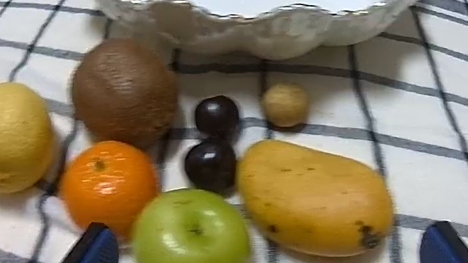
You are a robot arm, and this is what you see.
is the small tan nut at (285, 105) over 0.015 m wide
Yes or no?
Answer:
yes
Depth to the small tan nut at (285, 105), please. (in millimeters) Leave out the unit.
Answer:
216
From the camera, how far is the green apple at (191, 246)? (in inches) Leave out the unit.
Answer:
5.3
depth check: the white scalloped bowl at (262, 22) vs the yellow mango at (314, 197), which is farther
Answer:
white scalloped bowl
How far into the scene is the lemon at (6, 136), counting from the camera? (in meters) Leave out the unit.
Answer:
0.156
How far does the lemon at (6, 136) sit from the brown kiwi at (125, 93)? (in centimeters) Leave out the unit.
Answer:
6.4
